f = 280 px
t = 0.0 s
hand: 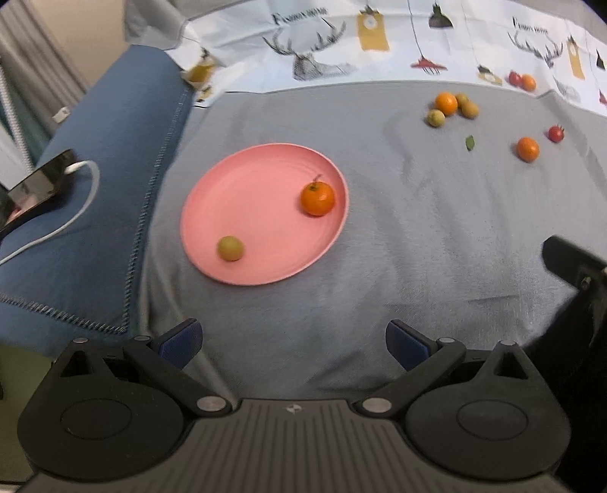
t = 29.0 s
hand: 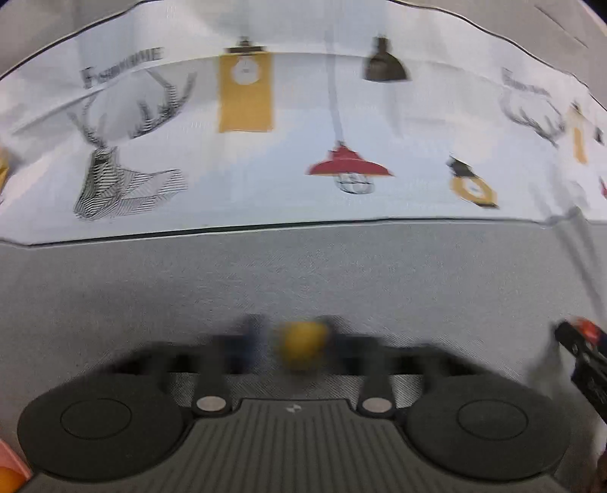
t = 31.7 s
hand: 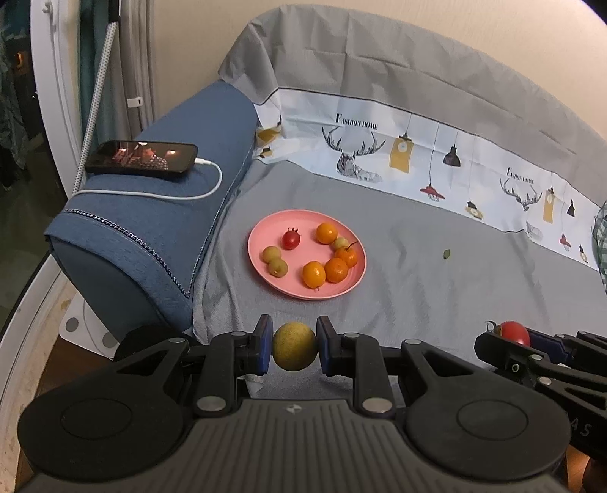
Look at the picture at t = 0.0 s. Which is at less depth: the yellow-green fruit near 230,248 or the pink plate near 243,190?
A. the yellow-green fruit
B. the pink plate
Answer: A.
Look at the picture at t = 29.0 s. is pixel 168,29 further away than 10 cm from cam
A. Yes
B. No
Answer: A.
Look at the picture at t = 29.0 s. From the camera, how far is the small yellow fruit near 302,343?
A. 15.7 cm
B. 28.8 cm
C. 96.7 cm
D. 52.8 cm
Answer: A.
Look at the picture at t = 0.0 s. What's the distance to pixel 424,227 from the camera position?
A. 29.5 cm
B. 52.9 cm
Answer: A.
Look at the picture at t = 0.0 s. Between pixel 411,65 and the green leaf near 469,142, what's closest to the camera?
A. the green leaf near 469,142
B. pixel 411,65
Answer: A.
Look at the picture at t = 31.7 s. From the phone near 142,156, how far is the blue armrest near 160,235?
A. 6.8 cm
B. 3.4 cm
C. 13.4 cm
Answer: C.
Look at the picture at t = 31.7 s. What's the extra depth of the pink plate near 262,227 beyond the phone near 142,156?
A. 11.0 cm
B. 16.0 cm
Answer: B.
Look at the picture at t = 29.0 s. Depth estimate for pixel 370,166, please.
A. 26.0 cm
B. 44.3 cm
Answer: A.
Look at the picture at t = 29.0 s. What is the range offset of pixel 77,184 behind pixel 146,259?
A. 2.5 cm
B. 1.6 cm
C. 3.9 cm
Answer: C.
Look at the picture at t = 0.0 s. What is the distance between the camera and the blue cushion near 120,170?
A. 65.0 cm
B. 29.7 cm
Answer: B.
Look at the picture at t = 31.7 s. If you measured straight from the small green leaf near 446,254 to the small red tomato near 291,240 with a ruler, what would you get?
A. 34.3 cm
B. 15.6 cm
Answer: A.
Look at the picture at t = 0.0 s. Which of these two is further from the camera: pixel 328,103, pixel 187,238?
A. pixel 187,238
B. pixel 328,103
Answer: B.
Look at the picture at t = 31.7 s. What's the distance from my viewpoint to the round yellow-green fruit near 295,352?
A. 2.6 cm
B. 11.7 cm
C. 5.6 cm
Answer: B.
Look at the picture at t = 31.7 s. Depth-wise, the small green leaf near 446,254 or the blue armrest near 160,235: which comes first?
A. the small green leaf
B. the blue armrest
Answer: B.
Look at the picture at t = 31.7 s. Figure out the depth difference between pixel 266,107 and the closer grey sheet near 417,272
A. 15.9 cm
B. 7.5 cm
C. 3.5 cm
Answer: A.
